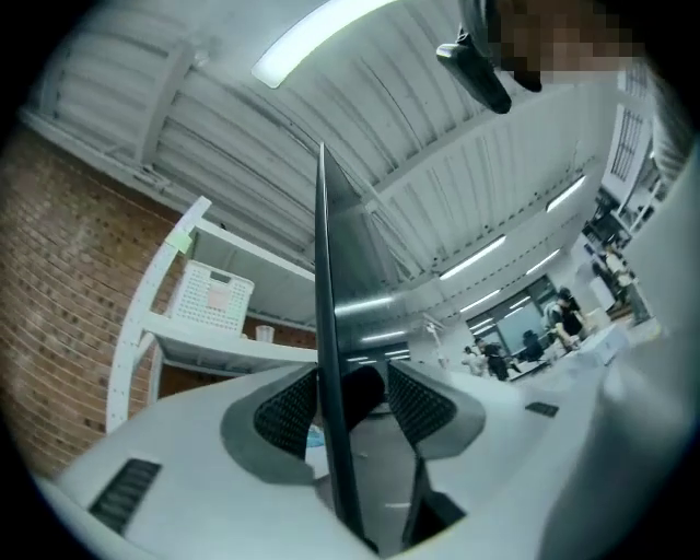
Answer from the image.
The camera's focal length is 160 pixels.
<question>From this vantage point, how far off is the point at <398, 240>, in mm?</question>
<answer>Close to 2189mm.</answer>
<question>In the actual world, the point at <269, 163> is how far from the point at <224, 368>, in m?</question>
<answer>About 1.640m, straight-line.</answer>
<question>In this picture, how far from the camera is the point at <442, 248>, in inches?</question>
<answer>It's 95.3in away.</answer>
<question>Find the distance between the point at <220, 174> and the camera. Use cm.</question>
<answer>About 117.7cm.</answer>
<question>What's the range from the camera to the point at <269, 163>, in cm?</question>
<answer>Around 123.4cm.</answer>
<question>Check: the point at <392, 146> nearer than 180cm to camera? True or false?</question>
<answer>True</answer>
